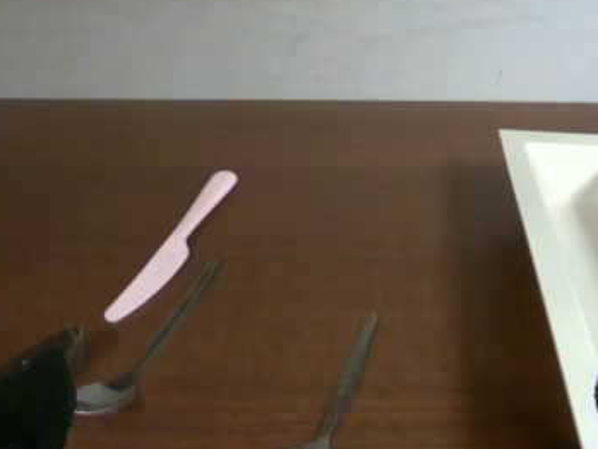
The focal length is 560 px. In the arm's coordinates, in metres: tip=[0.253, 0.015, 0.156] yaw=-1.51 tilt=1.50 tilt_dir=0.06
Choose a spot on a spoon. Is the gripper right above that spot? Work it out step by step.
Spoon: pixel (107, 396)
Going straight down, the gripper lands: below the picture
Gap right in the picture ≈ -0.118 m
Gap up in the picture ≈ 0.119 m
Picture right, in the arm's axes = (cos(yaw), sin(yaw)) = (cos(-1.51), sin(-1.51)) = (0.061, -0.998)
Picture up, in the arm's axes = (-sin(yaw), cos(yaw)) = (0.998, 0.061)
Move = gap right × picture right + gap up × picture up = -0.118 × (0.061, -0.998) + 0.119 × (0.998, 0.061) = (0.112, 0.125) m
Target = tip + move = (0.253, 0.015) + (0.112, 0.125) = (0.365, 0.140) m
Distance to move = √(0.112² + 0.125²) = 0.168 m
Lined up (within 0.02 m)? 0.168 ≥ 0.02, so no
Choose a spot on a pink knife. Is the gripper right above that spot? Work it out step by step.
Pink knife: pixel (172, 256)
Going straight down, the gripper lands: below the picture
Gap right in the picture ≈ -0.115 m
Gap up in the picture ≈ 0.235 m
Picture right, in the arm's axes = (cos(yaw), sin(yaw)) = (cos(-1.51), sin(-1.51)) = (0.061, -0.998)
Picture up, in the arm's axes = (-sin(yaw), cos(yaw)) = (0.998, 0.061)
Move = gap right × picture right + gap up × picture up = -0.115 × (0.061, -0.998) + 0.235 × (0.998, 0.061) = (0.228, 0.129) m
Target = tip + move = (0.253, 0.015) + (0.228, 0.129) = (0.481, 0.144) m
Distance to move = √(0.228² + 0.129²) = 0.262 m
Lined up (within 0.02 m)? 0.262 ≥ 0.02, so no
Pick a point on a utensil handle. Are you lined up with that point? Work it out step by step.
Utensil handle: pixel (221, 182)
Going straight down, the gripper lands: below the picture
Gap right in the picture ≈ -0.098 m
Gap up in the picture ≈ 0.328 m
Picture right, in the arm's axes = (cos(yaw), sin(yaw)) = (cos(-1.51), sin(-1.51)) = (0.061, -0.998)
Picture up, in the arm's axes = (-sin(yaw), cos(yaw)) = (0.998, 0.061)
Move = gap right × picture right + gap up × picture up = -0.098 × (0.061, -0.998) + 0.328 × (0.998, 0.061) = (0.321, 0.118) m
Target = tip + move = (0.253, 0.015) + (0.321, 0.118) = (0.574, 0.133) m
Distance to move = √(0.321² + 0.118²) = 0.342 m
Lined up (within 0.02 m)? 0.342 ≥ 0.02, so no
